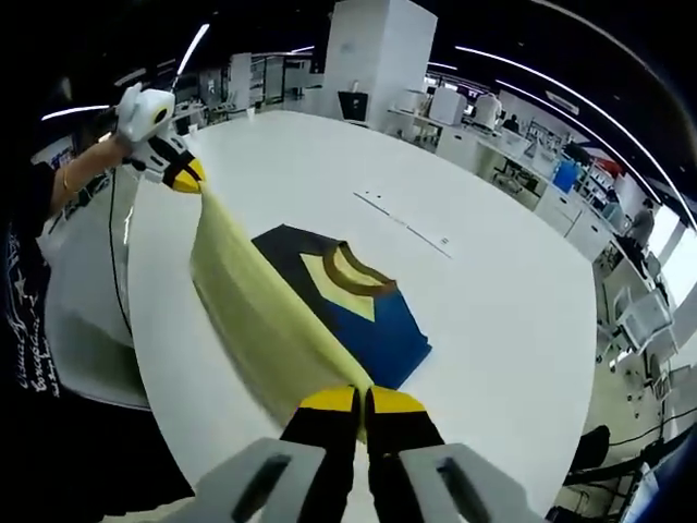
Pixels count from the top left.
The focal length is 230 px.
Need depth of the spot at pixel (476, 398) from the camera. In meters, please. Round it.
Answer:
~0.25m
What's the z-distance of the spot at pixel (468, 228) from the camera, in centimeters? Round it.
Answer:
~52cm
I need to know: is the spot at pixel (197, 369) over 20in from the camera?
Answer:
no
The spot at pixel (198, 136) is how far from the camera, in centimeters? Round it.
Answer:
~95cm
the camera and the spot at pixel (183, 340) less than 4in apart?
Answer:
no
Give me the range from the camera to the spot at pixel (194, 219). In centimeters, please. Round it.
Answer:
~42cm
